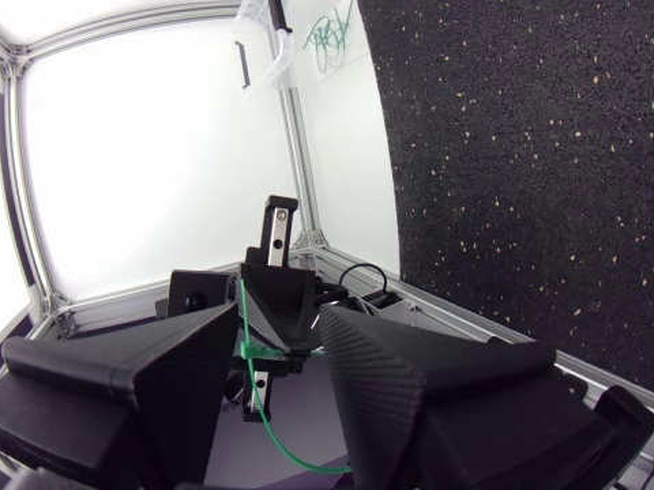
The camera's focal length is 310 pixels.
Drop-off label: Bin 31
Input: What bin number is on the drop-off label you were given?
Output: The drop-off label says bin 31.
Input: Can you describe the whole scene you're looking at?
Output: I see two black, ridged gripper fingers in the foreground, with another black gripper-like device and a thin green strip beyond them. Around them is a metal-framed enclosure with bright white panels, and a dark speckled surface lies to the right. Near the top there is a clear plastic item and some green strands against a white panel.
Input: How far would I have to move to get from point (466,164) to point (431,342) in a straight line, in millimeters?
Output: My estimate is 340 millimetres.
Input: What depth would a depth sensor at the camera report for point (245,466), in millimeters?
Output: About 1123 millimetres from the camera.
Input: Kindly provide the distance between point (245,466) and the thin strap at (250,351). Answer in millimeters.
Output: approx 1440 millimetres
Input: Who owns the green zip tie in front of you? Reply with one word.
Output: Unknown
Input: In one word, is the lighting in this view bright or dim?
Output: Bright
